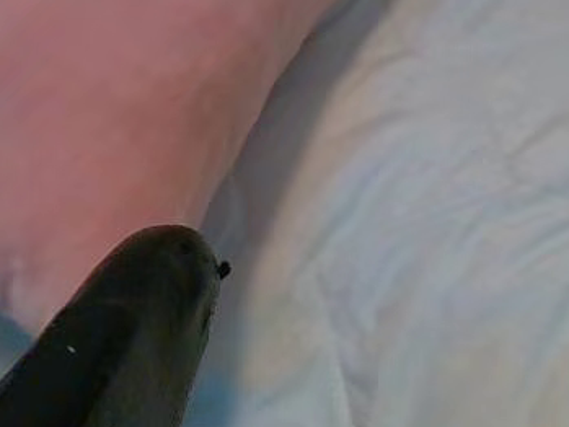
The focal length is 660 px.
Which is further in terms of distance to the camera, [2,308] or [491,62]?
[491,62]

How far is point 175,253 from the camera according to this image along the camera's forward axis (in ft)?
0.317

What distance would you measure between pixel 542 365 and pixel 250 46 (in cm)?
15.9

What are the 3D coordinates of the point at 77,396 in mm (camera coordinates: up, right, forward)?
(-17, -19, 66)

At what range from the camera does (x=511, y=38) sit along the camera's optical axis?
0.340 m

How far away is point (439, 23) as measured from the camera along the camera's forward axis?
36.3 centimetres

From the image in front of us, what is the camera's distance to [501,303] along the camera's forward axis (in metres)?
0.249

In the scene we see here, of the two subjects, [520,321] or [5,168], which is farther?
[520,321]

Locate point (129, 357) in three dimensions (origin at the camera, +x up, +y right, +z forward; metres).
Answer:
(-0.015, -0.016, 0.073)

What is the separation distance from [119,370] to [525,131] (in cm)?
26.5

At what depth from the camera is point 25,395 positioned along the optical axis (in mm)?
66

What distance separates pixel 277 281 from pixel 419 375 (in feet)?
0.242

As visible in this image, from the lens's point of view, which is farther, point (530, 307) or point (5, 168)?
point (530, 307)

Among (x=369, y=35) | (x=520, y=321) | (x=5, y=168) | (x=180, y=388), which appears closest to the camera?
(x=180, y=388)

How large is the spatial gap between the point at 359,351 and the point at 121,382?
0.654 feet

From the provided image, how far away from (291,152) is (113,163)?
0.406 feet

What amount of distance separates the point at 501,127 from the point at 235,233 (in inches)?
5.19

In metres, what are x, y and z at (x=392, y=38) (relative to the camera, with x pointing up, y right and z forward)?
(0.096, 0.059, 0.364)

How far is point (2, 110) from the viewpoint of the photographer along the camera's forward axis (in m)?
0.209

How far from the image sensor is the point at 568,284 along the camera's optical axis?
24.5 cm

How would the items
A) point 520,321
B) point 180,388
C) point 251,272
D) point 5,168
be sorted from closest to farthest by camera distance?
point 180,388, point 5,168, point 520,321, point 251,272

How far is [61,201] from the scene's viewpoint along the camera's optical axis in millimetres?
209

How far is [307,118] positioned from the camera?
0.338 meters
